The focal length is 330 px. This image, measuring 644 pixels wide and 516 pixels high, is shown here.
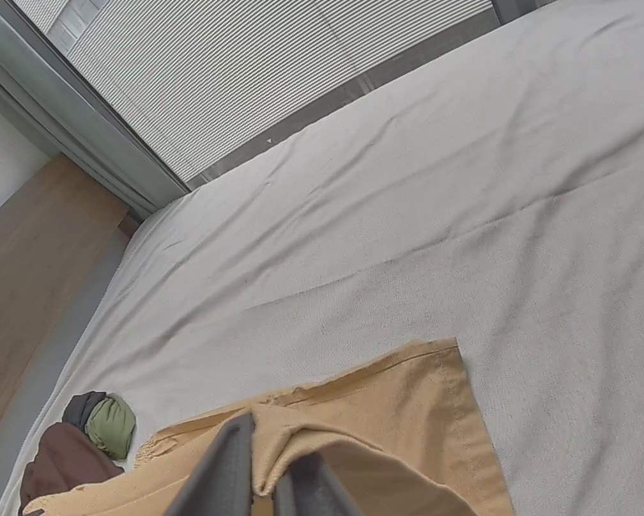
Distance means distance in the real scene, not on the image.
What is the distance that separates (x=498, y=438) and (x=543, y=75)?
0.632m

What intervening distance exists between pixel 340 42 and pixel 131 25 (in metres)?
0.723

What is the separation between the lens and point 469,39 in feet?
3.047

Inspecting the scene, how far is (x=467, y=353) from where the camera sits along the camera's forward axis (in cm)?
32.9

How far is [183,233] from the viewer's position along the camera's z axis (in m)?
0.958

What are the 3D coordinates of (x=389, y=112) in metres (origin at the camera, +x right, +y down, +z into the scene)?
(0.172, -0.348, 0.771)

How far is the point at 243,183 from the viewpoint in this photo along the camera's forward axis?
967 mm

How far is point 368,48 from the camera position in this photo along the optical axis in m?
0.960

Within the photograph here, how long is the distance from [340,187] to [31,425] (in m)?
1.094

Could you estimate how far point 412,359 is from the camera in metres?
0.326

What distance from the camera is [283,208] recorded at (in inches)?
28.60

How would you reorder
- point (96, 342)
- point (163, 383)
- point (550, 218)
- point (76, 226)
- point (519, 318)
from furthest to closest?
point (76, 226) > point (96, 342) > point (163, 383) > point (550, 218) > point (519, 318)

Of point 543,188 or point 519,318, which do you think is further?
point 543,188

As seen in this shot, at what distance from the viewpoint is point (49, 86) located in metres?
0.833

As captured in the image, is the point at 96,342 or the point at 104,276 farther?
the point at 104,276

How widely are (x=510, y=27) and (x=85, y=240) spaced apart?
155.7cm

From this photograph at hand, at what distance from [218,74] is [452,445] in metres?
1.177

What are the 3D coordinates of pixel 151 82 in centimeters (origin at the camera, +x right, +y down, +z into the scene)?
(-60.3, -64.5, 100.5)

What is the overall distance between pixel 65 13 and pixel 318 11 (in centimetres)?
93.0

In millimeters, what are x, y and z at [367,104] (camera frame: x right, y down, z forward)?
(135, -421, 876)

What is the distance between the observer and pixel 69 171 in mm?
1067

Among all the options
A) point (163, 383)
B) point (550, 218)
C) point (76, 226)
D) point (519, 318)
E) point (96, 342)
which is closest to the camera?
point (519, 318)

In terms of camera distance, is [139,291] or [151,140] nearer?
[139,291]
